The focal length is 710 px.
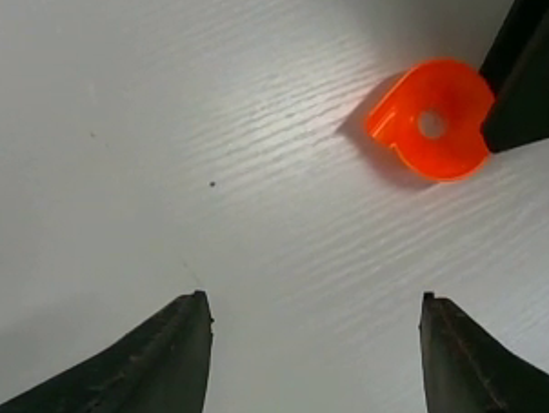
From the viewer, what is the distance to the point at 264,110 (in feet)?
0.900

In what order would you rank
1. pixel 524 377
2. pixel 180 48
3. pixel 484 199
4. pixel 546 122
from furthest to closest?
pixel 484 199 → pixel 180 48 → pixel 546 122 → pixel 524 377

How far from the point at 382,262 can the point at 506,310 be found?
6.0cm

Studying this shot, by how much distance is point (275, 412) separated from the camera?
0.274 m

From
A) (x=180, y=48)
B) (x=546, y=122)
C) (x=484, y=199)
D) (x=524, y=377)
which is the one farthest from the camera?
(x=484, y=199)

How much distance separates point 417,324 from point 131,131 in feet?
0.441

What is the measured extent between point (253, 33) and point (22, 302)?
0.128 m

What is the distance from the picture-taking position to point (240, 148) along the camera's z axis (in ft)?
0.893

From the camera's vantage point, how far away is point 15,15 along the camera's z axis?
10.10 inches

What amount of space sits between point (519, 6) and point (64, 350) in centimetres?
20.9

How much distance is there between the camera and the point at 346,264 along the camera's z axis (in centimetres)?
28.0

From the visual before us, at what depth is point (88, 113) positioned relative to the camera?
0.261 m

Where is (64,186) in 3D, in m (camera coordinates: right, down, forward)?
(-0.073, -0.007, 0.259)

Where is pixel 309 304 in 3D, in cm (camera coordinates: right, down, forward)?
(1.4, 3.8, 27.7)

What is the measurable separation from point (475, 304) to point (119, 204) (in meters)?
0.149

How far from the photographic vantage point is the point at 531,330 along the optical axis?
297mm

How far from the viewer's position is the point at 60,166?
10.20 inches

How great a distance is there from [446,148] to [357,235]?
4.9cm

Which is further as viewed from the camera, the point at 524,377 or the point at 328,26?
the point at 328,26

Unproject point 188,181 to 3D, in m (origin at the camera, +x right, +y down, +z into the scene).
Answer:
(-0.031, -0.009, 0.268)

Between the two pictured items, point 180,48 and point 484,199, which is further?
point 484,199

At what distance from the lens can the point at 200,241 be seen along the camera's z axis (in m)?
0.269

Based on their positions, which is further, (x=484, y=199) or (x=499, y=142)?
(x=484, y=199)
